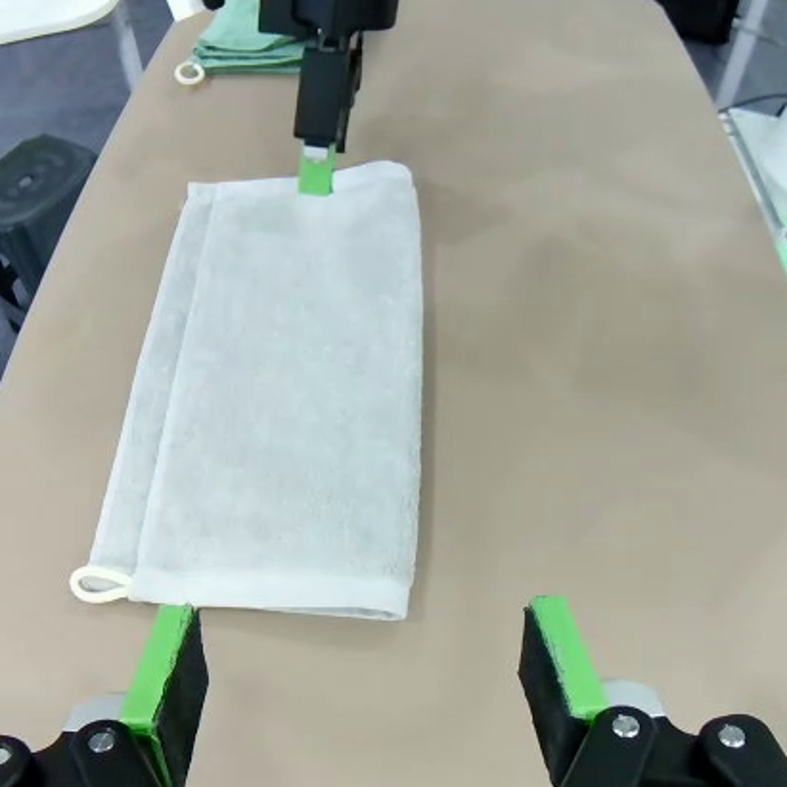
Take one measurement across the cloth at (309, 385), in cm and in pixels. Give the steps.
Actual span ≈ 18.8 cm
Edges: (135, 375), (420, 392)
Span in the image = sqrt((420 - 135)^2 + (392 - 375)^2) = 286 px
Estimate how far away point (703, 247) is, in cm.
49.4
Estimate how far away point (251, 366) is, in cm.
44.5
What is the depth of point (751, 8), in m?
1.563
